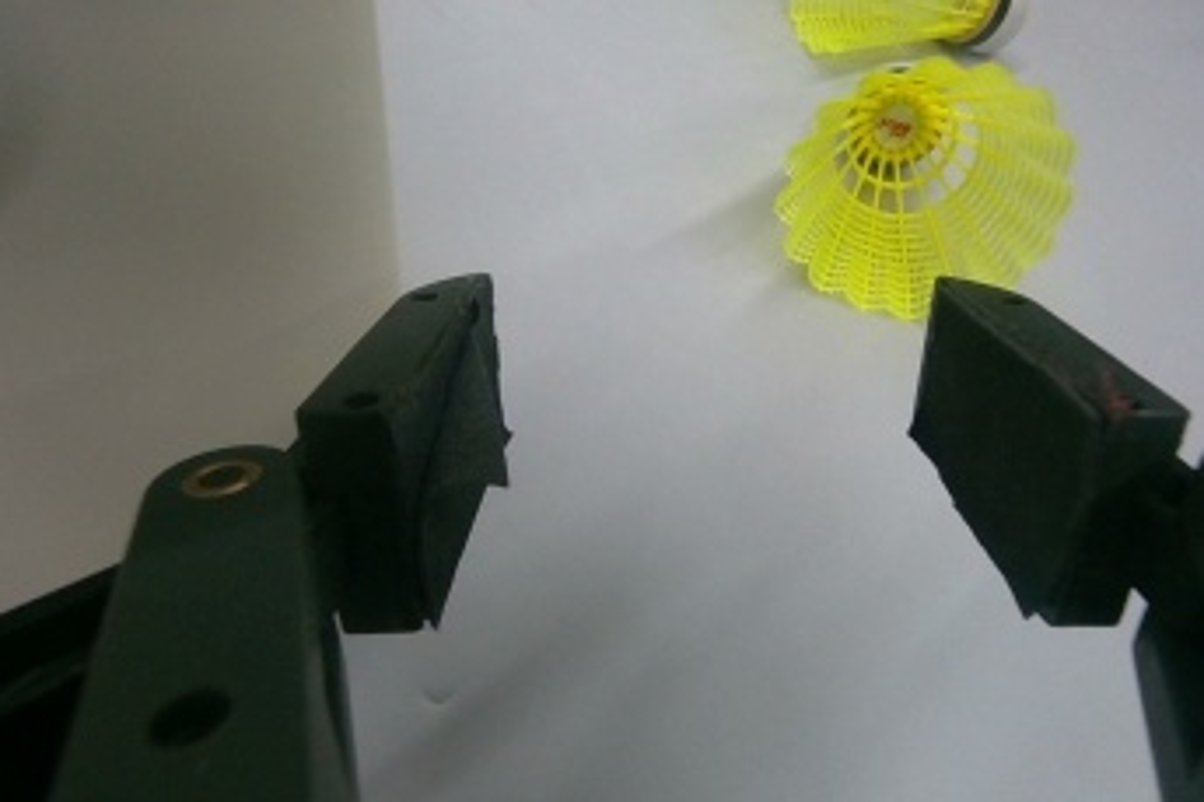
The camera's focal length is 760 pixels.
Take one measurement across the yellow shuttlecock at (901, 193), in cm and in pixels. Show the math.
Physical span ≈ 6.4 cm
Edge pixels: (787, 235), (1070, 133)
Apparent span = sqrt((1070 - 787)^2 + (235 - 133)^2) = 301 px
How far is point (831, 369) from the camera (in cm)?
17.9
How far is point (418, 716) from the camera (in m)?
0.120
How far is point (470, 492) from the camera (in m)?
0.098
